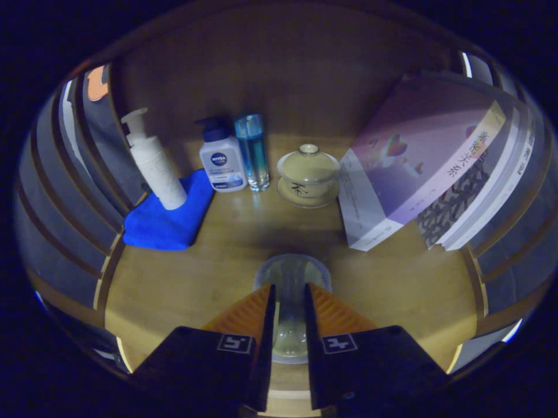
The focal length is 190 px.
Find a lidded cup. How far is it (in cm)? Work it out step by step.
Pixel: (309, 168)
Endpoints: (279, 176), (337, 176)
Size in pixels = 337 - 279 = 58 px
Actual size ≈ 7.1 cm
Distance from the camera = focal length · actual size / size in pixels = 190 · 7.1 / 58 = 23.3 cm
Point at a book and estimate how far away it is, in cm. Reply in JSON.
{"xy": [414, 157], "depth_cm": 13.6}
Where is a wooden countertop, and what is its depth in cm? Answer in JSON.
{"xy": [175, 278], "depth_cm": 17.8}
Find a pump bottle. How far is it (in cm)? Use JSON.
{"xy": [221, 158], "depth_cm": 23.0}
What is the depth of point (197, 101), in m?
0.19
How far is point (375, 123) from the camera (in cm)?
20.4
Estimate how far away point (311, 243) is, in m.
0.22
